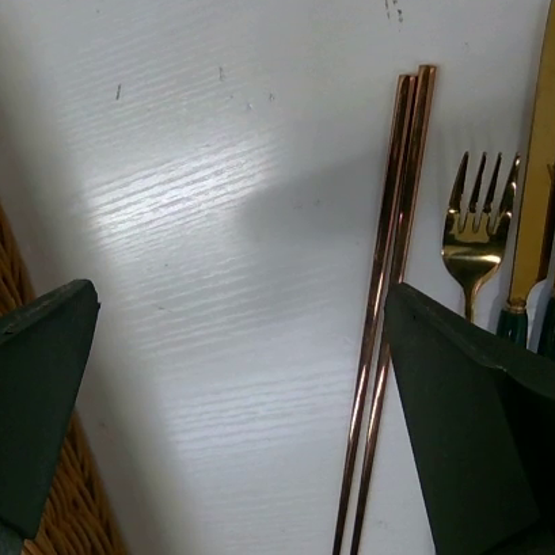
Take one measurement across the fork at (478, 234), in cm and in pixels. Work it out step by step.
Real span ≈ 2.3 cm
Edge pixels: (445, 228), (504, 240)
Span in pixels = sqrt((504 - 445)^2 + (240 - 228)^2) = 60 px
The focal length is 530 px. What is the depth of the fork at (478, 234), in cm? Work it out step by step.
Distance = focal length * real span / span in pixels = 530 * 2.3 / 60 = 20.3 cm
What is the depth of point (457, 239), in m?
0.212
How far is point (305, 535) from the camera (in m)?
0.253
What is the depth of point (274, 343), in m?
0.237
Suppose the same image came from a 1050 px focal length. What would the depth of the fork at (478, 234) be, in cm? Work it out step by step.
Distance = focal length * real span / span in pixels = 1050 * 2.3 / 60 = 40.2 cm
